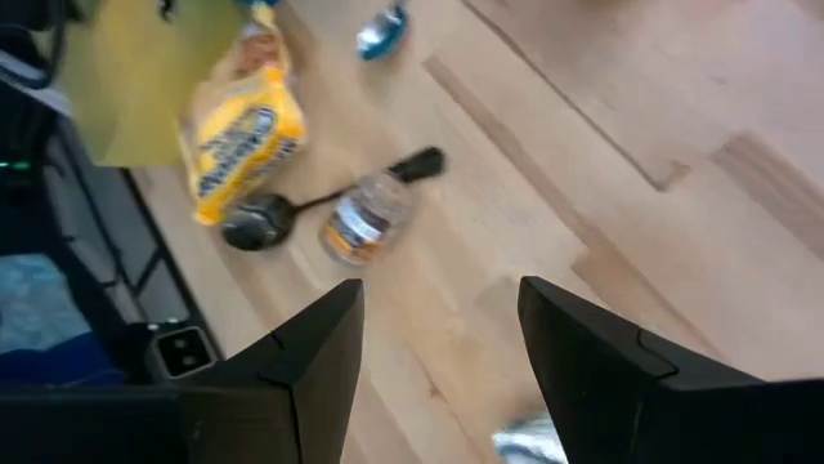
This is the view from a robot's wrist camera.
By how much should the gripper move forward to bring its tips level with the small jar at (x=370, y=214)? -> 14.5 cm.
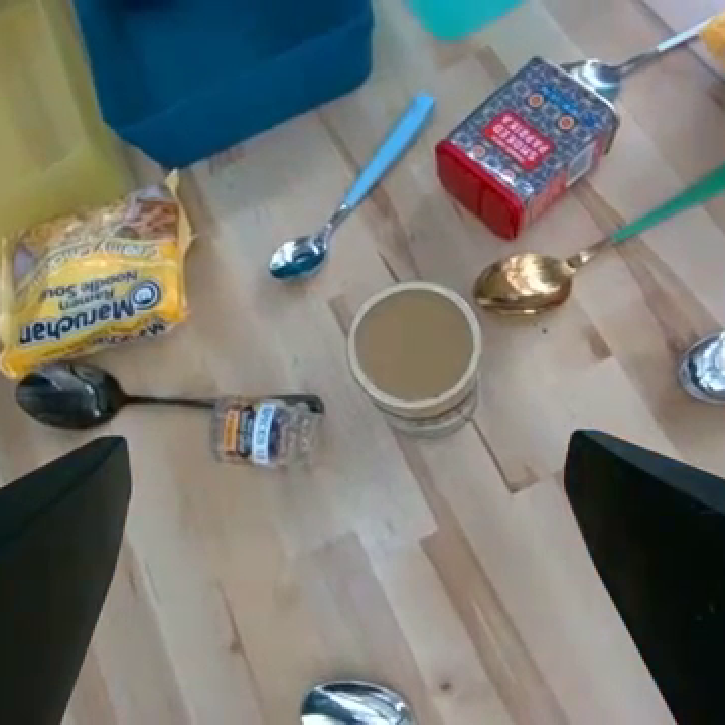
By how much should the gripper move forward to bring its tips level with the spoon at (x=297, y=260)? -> 31.5 cm.
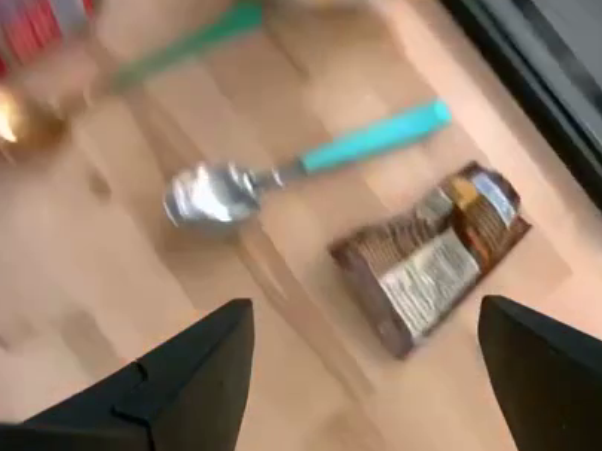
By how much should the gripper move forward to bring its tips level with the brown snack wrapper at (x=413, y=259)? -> 18.0 cm.
